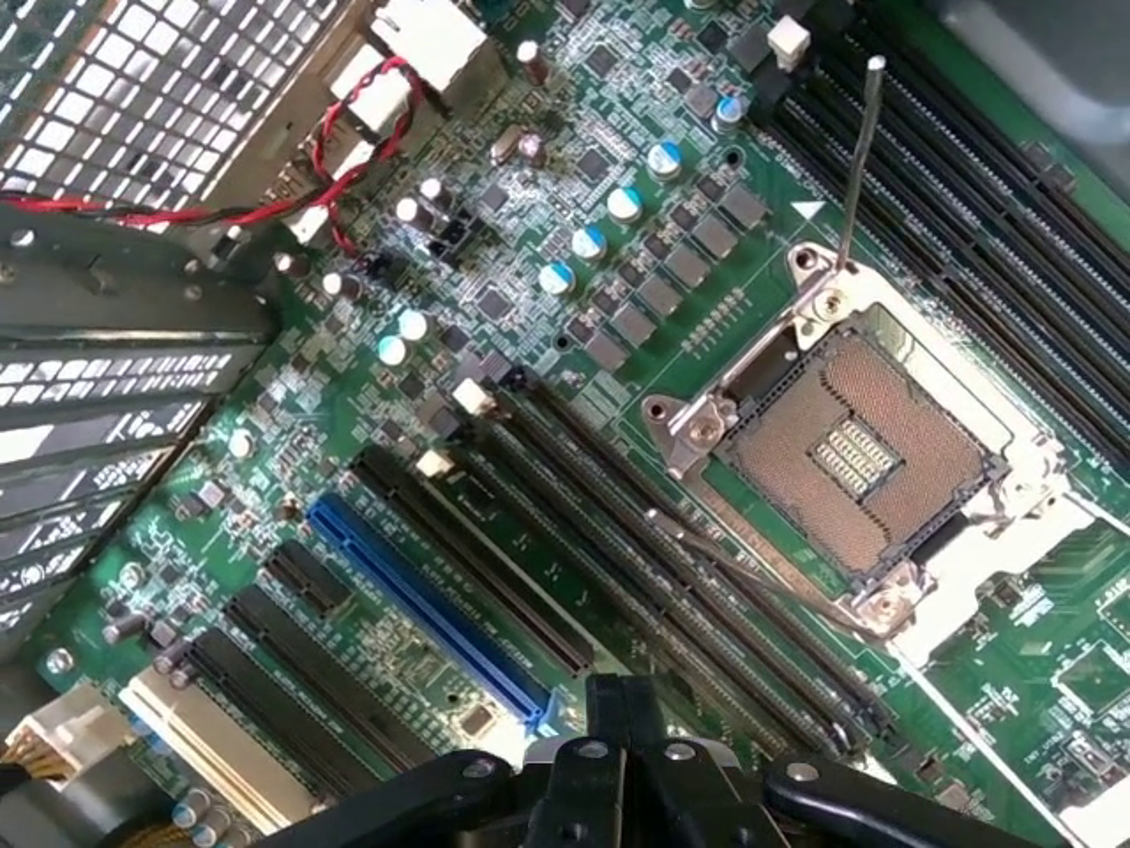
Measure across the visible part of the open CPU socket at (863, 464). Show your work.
True size ≈ 6.7 cm
Edges: (798, 531), (975, 351)
Size in pixels = √((975 − 798)² + (531 − 351)²) = 252 px
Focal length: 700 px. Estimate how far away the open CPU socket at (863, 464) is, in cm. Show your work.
Depth = focal length × true size ÷ size in pixels = 700 × 6.7 ÷ 252 = 18.6 cm
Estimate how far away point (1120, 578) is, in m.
0.187
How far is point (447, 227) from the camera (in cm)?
18.4
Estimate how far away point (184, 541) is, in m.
0.217
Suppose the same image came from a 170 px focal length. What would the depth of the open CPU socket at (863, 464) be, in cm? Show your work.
Depth = focal length × true size ÷ size in pixels = 170 × 6.7 ÷ 252 = 4.5 cm
